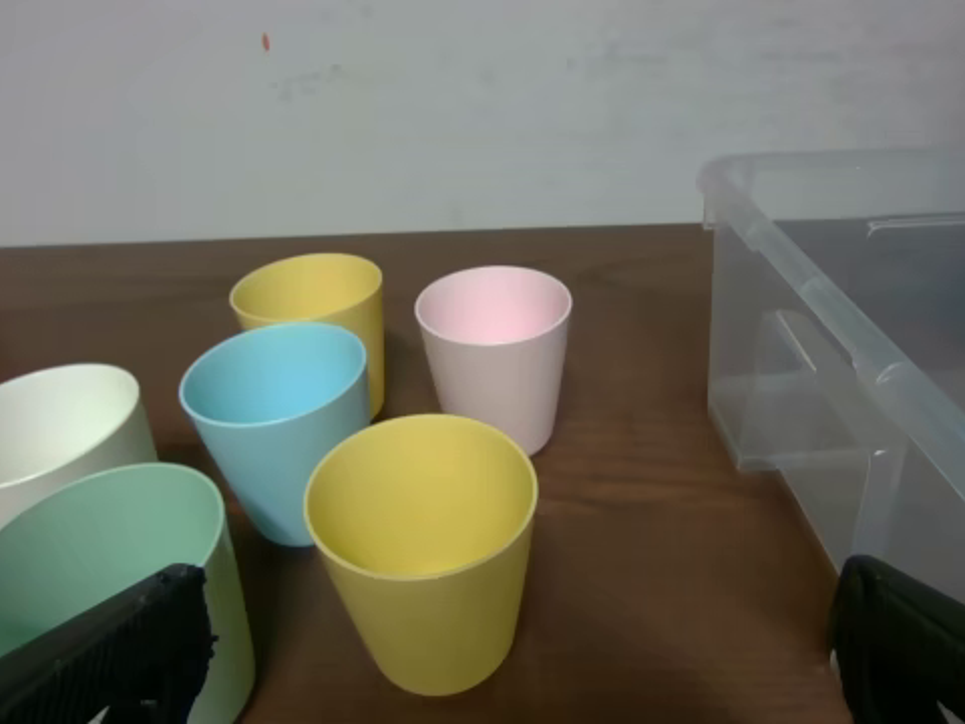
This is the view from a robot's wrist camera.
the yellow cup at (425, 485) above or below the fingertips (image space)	Above
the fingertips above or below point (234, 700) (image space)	Above
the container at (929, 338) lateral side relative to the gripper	Right
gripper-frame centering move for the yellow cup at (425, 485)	3 centimetres to the left, 8 centimetres down
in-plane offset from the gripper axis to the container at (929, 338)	25 centimetres to the right, 9 centimetres down
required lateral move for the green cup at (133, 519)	Left
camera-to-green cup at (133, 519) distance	23 centimetres
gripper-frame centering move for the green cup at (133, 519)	13 centimetres to the left, 8 centimetres down
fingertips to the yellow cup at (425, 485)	16 centimetres
